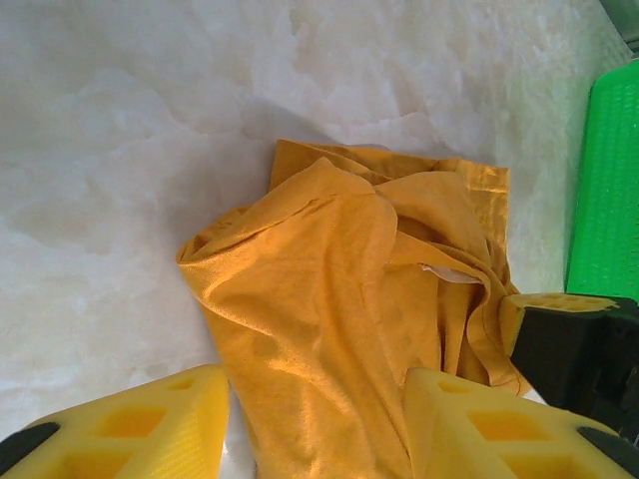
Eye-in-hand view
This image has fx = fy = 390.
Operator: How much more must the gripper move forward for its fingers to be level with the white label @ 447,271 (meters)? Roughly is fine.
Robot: About 0.14 meters
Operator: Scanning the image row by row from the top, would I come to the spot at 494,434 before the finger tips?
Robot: No
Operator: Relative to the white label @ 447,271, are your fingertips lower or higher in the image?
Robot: Lower
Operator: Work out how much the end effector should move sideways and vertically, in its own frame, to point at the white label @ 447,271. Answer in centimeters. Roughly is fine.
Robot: 8 centimeters to the right, 5 centimeters down
